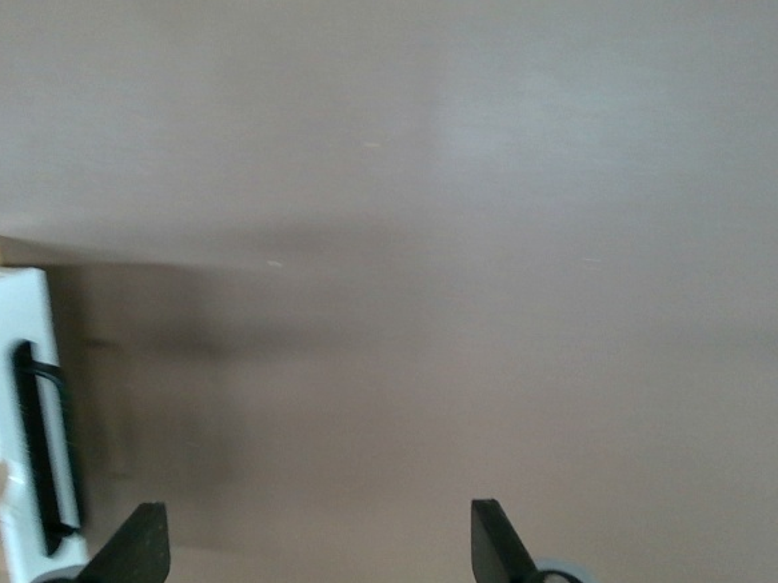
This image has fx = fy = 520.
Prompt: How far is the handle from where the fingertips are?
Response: My estimate: 36.0cm.

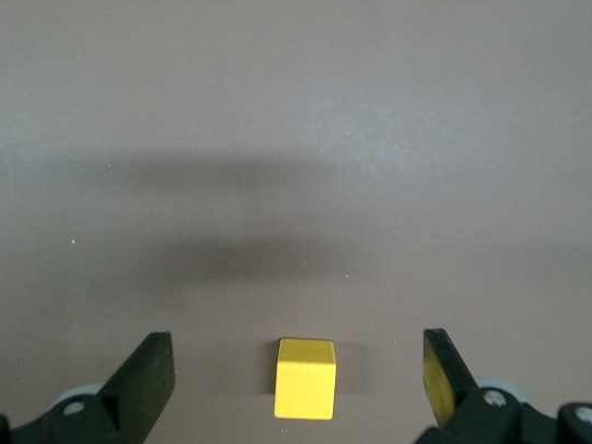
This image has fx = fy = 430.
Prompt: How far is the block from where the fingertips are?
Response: My estimate: 22.7cm.

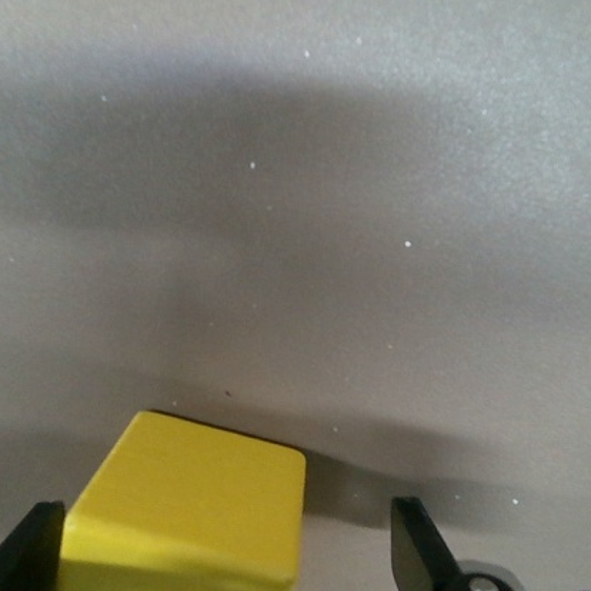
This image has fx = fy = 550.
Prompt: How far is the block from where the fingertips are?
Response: My estimate: 4.7cm.

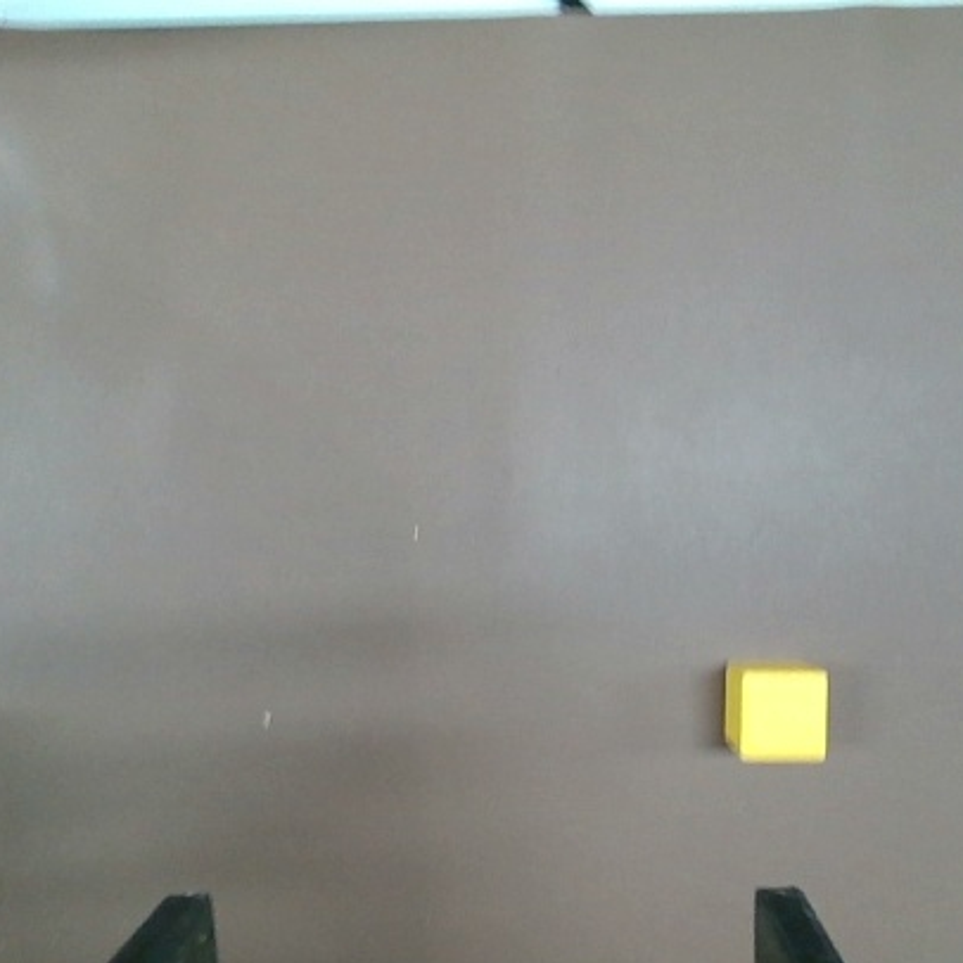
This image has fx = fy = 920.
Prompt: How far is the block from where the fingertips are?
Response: My estimate: 39.8cm.

